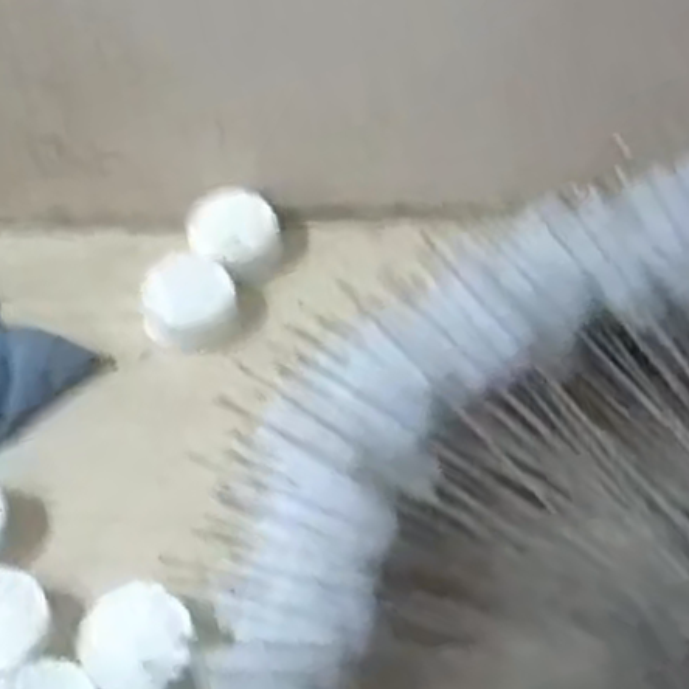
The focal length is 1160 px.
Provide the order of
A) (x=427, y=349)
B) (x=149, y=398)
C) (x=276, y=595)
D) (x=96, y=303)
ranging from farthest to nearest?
(x=96, y=303) > (x=149, y=398) > (x=427, y=349) > (x=276, y=595)

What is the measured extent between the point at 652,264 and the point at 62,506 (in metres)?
0.300

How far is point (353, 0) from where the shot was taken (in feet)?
1.870

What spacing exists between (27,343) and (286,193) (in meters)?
0.166

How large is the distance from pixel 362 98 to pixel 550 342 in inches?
6.88

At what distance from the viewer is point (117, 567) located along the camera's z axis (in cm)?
56.4

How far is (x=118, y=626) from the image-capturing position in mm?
505

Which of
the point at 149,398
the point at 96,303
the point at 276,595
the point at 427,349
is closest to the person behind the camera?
the point at 276,595

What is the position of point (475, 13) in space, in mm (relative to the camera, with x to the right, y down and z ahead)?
(66, -165, 576)

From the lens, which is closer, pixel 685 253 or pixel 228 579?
pixel 228 579

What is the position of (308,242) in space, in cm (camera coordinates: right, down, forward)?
(-2.1, -5.7, 65.5)

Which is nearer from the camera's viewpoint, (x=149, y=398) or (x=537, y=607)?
(x=537, y=607)

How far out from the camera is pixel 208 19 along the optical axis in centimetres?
56.6

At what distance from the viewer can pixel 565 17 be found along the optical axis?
0.573 m

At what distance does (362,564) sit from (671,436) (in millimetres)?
158

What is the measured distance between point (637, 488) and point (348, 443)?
0.423 feet

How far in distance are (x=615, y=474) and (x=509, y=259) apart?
10.4cm

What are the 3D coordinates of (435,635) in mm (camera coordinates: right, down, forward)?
(36, 118, 493)

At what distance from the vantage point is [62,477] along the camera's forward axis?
0.567m

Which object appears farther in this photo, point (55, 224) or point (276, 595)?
point (55, 224)

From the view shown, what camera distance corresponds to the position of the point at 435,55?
1.954ft

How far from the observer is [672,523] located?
52.4 cm

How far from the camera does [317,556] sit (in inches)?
18.57
